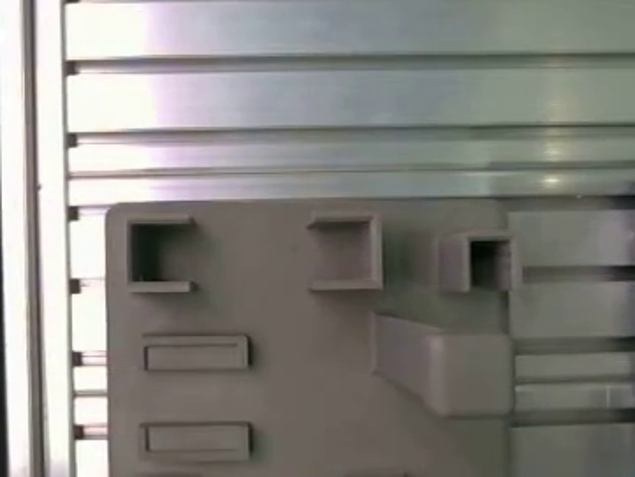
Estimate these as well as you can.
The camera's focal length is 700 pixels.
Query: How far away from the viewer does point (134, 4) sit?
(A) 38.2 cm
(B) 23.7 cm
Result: A
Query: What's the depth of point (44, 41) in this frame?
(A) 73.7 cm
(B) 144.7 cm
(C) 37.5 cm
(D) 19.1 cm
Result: C
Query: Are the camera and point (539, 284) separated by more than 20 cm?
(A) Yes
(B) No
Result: A
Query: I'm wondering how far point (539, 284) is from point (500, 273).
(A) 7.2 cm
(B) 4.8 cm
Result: B
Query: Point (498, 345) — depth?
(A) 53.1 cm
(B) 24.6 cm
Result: B
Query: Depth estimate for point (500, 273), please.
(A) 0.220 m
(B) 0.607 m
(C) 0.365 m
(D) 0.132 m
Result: C
